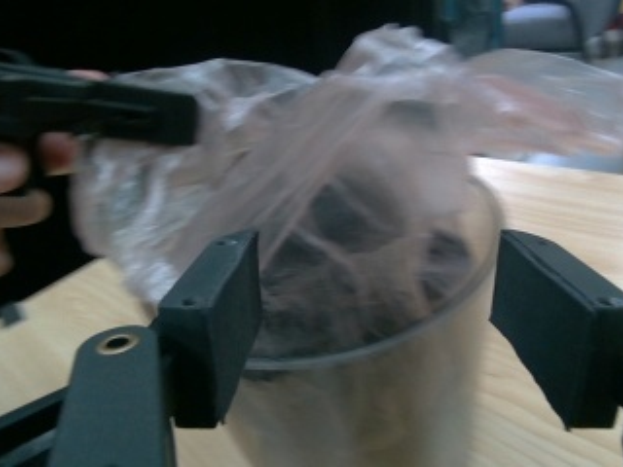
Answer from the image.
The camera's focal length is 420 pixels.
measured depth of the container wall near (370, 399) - 14.9 cm.
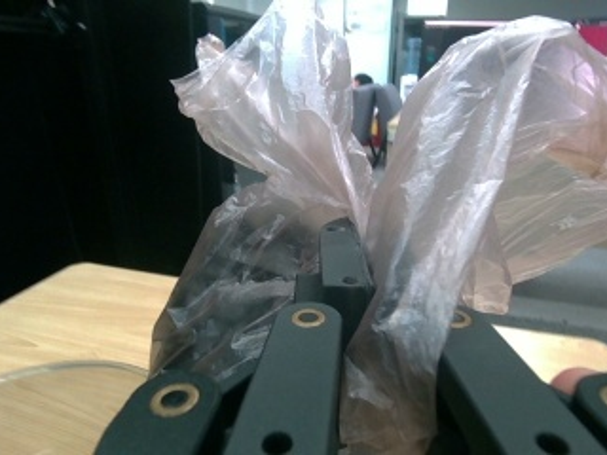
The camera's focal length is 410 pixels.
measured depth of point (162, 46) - 133.0 cm.
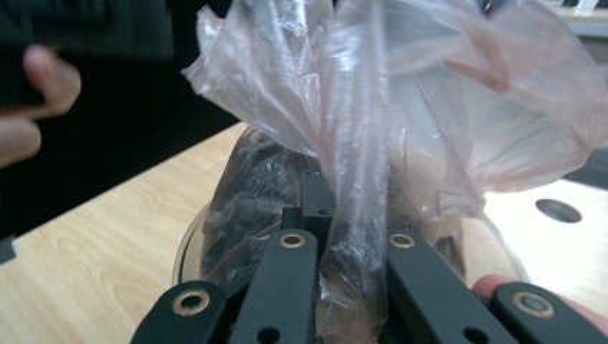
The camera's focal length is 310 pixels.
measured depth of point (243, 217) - 12.8 cm.
